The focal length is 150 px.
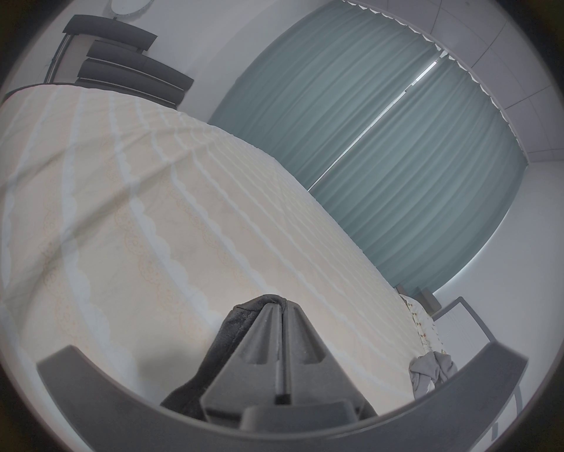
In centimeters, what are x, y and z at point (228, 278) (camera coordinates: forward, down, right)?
(15.1, 5.6, -5.5)

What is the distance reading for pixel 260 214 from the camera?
0.998ft

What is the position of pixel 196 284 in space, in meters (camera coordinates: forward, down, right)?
(0.122, 0.053, -0.077)

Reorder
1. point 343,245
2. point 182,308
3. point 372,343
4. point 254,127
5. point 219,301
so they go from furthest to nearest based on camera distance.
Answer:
point 254,127, point 343,245, point 372,343, point 219,301, point 182,308

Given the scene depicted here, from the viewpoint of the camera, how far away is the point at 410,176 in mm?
1036

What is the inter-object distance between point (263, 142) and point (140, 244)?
1.624 metres

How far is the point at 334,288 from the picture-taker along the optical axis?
300 millimetres

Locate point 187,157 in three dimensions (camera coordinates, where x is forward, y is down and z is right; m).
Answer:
(0.250, -0.130, -0.178)

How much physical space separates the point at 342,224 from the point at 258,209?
3.918 feet

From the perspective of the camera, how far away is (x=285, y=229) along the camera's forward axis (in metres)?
0.336

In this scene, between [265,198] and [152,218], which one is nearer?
[152,218]

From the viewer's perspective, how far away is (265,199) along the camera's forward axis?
0.379 metres

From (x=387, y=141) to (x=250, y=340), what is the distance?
157.3 centimetres

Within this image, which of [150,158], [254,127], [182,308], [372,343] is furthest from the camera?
[254,127]

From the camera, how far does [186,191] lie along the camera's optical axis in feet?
0.635

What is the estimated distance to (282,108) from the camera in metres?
1.318

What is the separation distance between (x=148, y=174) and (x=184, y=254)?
12.5cm

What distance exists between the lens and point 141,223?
0.115m

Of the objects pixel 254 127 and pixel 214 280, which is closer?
pixel 214 280

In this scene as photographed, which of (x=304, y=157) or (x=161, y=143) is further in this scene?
(x=304, y=157)

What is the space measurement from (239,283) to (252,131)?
1.737 metres

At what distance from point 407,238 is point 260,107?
1.970m

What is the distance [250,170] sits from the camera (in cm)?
46.8
